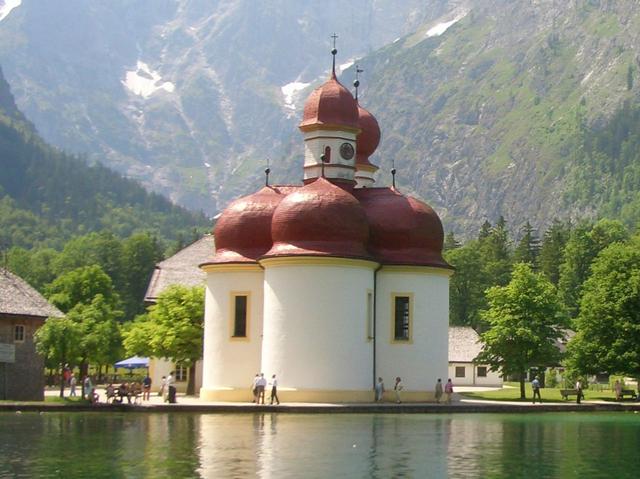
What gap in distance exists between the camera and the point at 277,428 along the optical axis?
46.9 metres

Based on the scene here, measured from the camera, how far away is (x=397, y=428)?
1876 inches

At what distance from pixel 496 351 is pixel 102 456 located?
44474 mm

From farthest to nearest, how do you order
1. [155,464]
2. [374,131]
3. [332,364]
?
1. [374,131]
2. [332,364]
3. [155,464]

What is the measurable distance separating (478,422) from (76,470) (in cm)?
2444

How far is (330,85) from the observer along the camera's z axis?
72.0 m

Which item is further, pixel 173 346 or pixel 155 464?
pixel 173 346

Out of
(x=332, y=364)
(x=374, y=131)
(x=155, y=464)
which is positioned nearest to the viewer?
(x=155, y=464)

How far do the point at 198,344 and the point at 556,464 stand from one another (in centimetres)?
4097

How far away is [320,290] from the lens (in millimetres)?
62844

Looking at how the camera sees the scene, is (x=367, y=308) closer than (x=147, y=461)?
No

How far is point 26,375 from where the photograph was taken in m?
64.4

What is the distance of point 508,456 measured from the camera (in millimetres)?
36562

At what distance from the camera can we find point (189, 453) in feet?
118

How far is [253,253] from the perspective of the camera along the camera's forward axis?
222ft

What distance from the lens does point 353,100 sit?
7181 centimetres

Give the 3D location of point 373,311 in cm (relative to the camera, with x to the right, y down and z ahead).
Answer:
(279, 376, 6694)

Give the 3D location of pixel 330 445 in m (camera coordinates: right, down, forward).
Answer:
(0.32, 6.33, 39.41)

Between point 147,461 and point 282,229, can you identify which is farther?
point 282,229

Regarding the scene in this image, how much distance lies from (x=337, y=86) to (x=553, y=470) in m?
41.8

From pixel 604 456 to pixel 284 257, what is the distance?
28573 mm

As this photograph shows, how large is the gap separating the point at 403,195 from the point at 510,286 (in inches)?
490

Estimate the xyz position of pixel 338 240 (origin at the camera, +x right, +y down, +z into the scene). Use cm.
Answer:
(92, 5, 6356)
